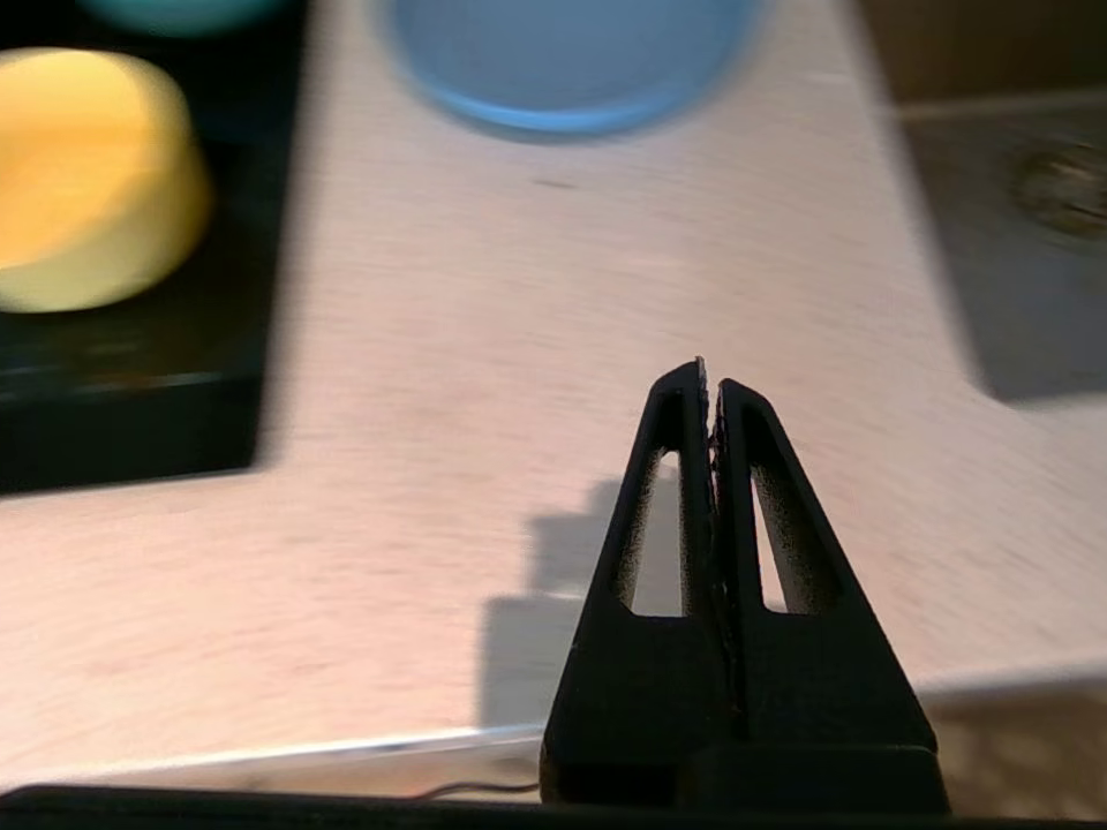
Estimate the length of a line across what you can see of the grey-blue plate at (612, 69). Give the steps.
Real size ≈ 15.4 cm
Edge pixels: (407, 69), (728, 69)
Apparent size = 728 − 407 = 321 px
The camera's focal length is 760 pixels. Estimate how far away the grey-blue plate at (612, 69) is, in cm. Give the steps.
Distance = focal length × real size ÷ apparent size = 760 × 15.4 ÷ 321 = 36.5 cm
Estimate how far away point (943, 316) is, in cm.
32.3
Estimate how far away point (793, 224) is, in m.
0.34
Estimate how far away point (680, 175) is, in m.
0.36
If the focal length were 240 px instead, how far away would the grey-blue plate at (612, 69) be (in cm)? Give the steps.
Distance = focal length × real size ÷ apparent size = 240 × 15.4 ÷ 321 = 11.5 cm
